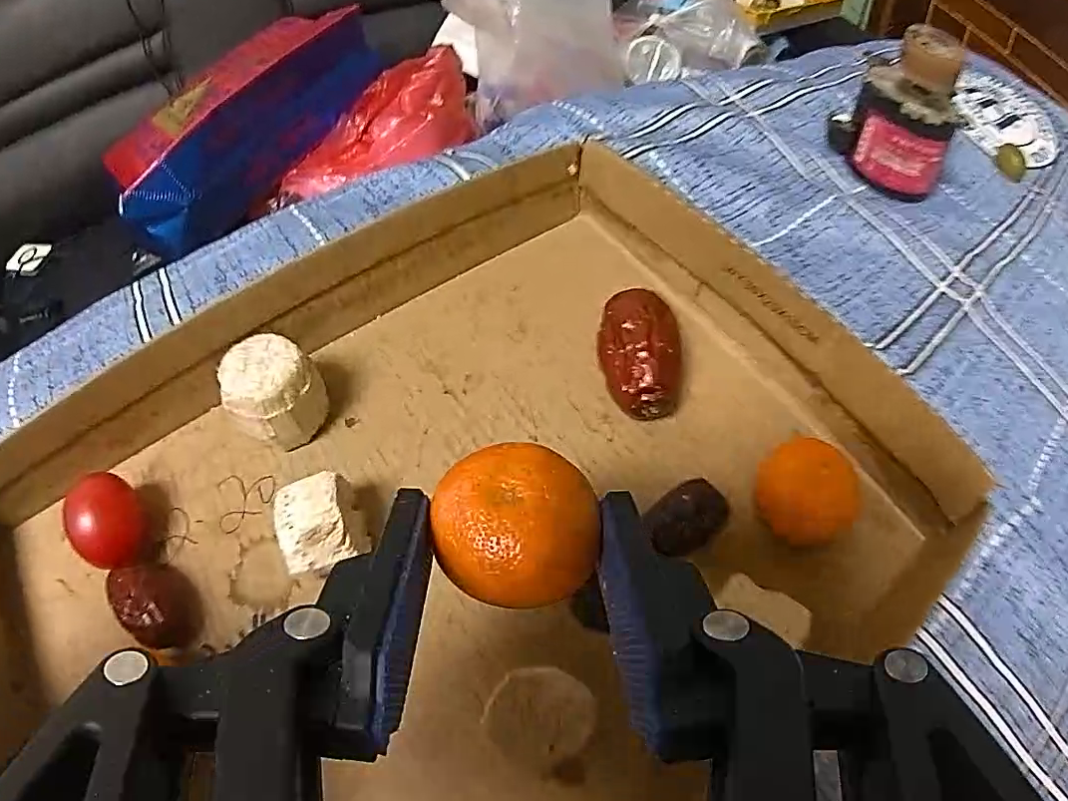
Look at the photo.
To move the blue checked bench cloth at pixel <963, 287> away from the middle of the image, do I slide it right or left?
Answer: right
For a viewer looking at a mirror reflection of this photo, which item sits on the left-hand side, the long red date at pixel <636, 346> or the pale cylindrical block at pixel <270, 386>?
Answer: the long red date
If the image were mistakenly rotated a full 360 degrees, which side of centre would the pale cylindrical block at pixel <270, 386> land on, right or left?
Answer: left
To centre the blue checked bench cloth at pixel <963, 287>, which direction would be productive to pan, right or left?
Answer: right
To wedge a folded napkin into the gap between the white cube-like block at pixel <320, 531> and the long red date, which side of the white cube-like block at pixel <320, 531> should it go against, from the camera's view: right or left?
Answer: right
